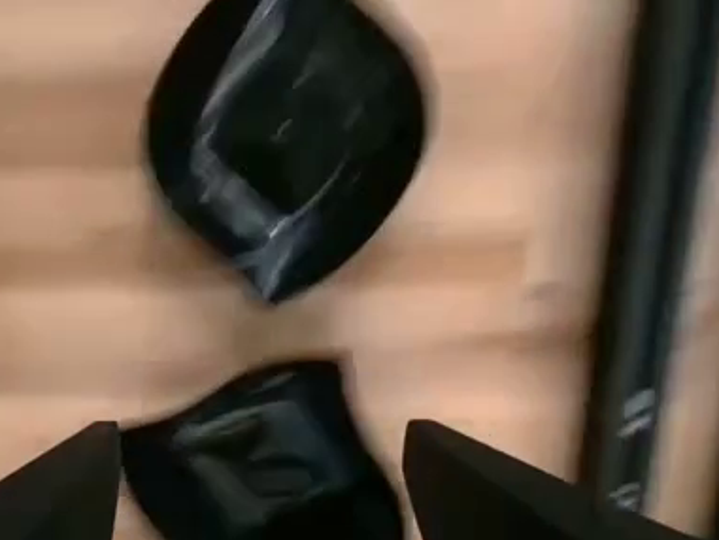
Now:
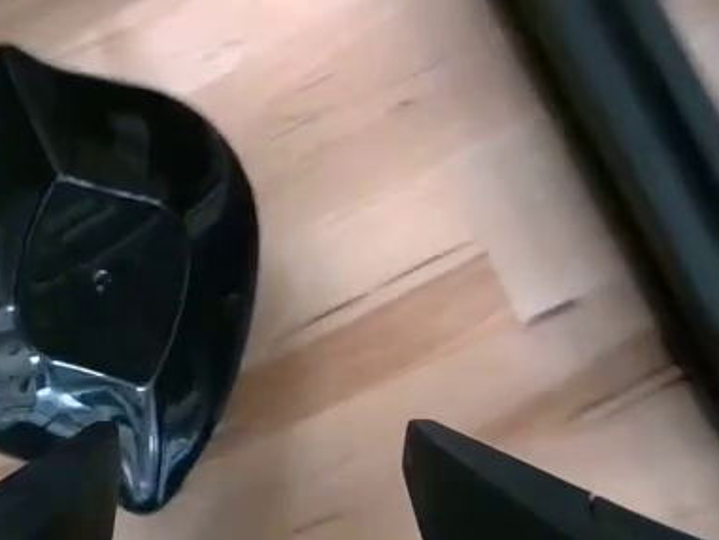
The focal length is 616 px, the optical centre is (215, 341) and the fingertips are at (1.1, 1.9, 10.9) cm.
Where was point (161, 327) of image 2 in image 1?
[313, 183]
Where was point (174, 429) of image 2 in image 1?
[292, 263]
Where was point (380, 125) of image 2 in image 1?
[519, 121]
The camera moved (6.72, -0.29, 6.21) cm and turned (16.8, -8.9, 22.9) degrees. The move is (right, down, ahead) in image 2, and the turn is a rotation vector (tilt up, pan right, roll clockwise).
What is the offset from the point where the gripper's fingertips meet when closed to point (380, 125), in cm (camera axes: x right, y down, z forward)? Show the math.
Match in image 1: (519, 121)
Lens distortion: small
Corrected for the turn = (519, 121) rotated by (-16.8, 8.9, -22.9) degrees = (535, 180)
Disparity in x = 535 - 380 = 155 px
Pixels from centre = 535 - 215 = 320 px
Depth = (focal length * move right - pixels from centre * move ahead) / disparity = (616 * 6.72 - 320 * 6.21) / 155 = (4139.52 - 1987.2) / 155 = 2152.32 / 155 = 13.9 cm
Right of the camera = (x - centre x) * depth / focal length = (380 - 215) * 13.9 / 616 = 3.7 cm
Down from the camera = (y - centre y) * depth / focal length = (125 - 341) * 13.9 / 616 = -4.9 cm
From the fingertips = (right, down, depth) - fingertips = (3.7, -4.9, 13.9) - (1.1, 1.9, 10.9) = (2.6, -6.8, 3.0) cm
Between the fingers? no
